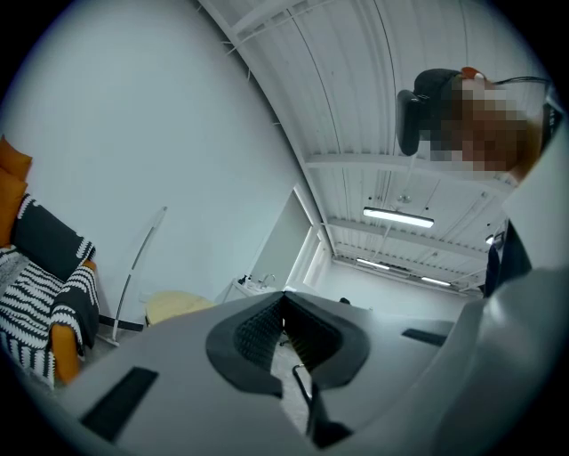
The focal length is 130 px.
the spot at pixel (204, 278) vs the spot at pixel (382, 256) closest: the spot at pixel (204, 278)
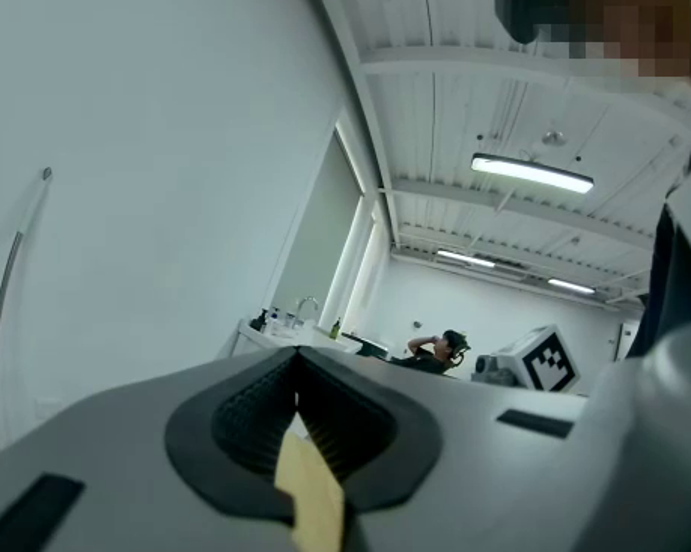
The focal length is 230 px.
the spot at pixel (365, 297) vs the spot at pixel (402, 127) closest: the spot at pixel (402, 127)
